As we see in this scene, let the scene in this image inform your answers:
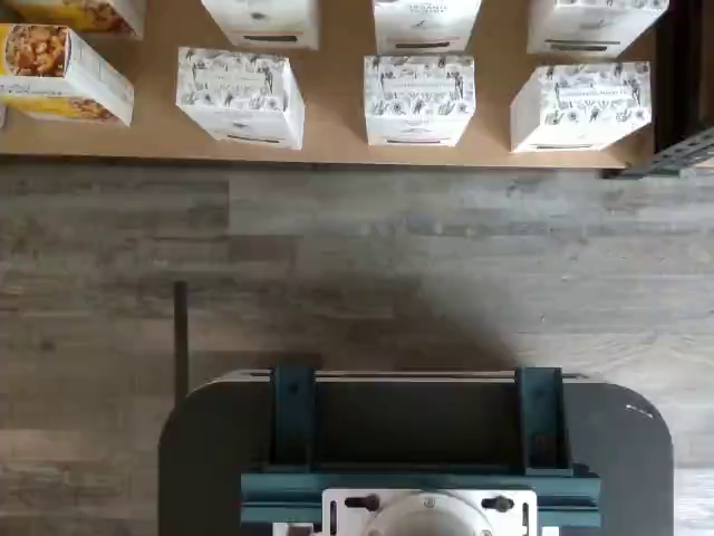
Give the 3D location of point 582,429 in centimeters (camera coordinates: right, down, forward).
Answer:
(21.6, 14.8, 67.4)

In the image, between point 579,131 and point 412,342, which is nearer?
point 579,131

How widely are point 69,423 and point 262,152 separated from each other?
0.500 meters

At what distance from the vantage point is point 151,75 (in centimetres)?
93.2

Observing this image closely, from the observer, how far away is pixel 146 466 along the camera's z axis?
100.9 centimetres

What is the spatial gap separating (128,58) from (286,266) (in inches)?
14.09

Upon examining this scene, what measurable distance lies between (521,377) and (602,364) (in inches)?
15.89

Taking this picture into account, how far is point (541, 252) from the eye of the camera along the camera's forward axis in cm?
98.7

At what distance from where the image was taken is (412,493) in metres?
0.585

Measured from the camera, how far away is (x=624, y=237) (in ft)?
3.228

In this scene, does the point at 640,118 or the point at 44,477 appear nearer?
the point at 640,118

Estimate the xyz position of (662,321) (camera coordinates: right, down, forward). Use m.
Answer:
(0.430, 0.059, 0.984)

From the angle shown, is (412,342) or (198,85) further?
(412,342)

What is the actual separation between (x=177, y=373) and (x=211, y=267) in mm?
166

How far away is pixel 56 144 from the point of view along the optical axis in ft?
3.072

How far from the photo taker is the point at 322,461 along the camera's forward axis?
0.660 meters

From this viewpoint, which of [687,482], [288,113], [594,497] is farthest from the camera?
[687,482]

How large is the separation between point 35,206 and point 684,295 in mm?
965

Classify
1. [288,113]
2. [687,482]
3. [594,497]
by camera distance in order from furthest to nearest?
[687,482]
[288,113]
[594,497]

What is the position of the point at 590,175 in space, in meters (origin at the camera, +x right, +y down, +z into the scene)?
(0.327, -0.152, 0.984)

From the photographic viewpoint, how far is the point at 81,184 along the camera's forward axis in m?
1.009

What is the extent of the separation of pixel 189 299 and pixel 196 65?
37.9 centimetres

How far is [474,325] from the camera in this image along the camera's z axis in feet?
3.252
